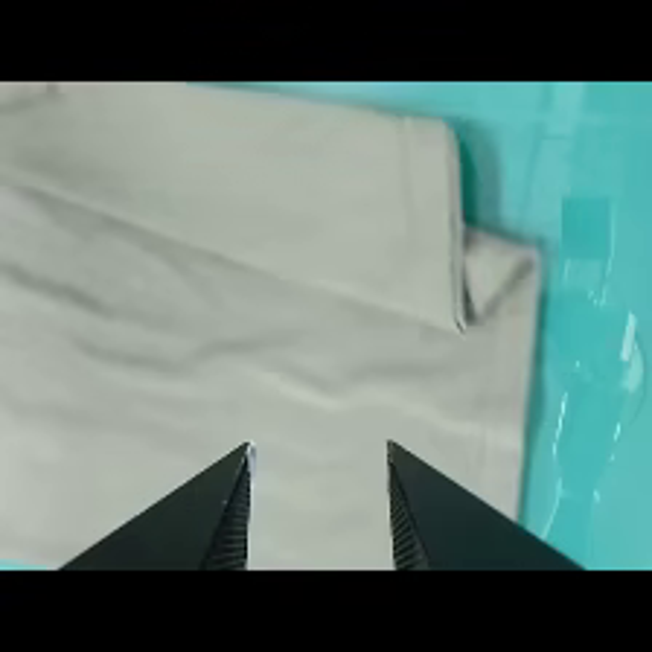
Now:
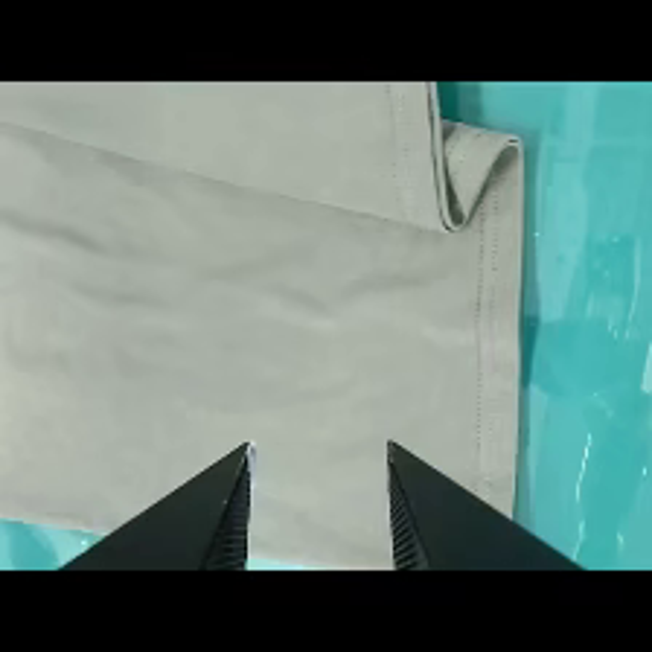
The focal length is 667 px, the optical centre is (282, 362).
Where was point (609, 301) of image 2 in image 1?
[612, 409]
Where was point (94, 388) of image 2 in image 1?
[91, 444]
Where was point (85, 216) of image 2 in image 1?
[86, 274]
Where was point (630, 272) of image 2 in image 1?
[634, 384]
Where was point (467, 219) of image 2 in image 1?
[480, 321]
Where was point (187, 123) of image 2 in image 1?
[198, 194]
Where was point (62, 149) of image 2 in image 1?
[62, 204]
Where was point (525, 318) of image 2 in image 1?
[530, 419]
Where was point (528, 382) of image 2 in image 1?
[528, 477]
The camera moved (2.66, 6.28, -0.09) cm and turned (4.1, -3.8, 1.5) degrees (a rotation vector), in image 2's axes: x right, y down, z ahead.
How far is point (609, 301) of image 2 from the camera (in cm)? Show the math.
Match in image 1: (612, 409)
Lens distortion: small
Corrected for the turn = (612, 409) rotated by (-4.1, 3.8, -1.5) degrees = (674, 450)
Disparity in y = 450 - 301 = 149 px
Pixels from centre = 450 - 362 = 88 px
Depth = (focal length * move down - pixels from centre * move ahead) / disparity = (667 * 6.28 - 88 * (-0.09)) / 149 = (4188.76 - (-7.92)) / 149 = 4196.68 / 149 = 28.2 cm
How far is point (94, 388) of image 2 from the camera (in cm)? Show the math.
Match in image 1: (91, 444)
Lens distortion: small
Corrected for the turn = (91, 444) rotated by (-4.1, 3.8, -1.5) degrees = (139, 496)
Disparity in y = 496 - 388 = 108 px
Pixels from centre = 496 - 362 = 134 px
Depth = (focal length * move down - pixels from centre * move ahead) / disparity = (667 * 6.28 - 134 * (-0.09)) / 108 = (4188.76 - (-12.06)) / 108 = 4200.82 / 108 = 38.9 cm
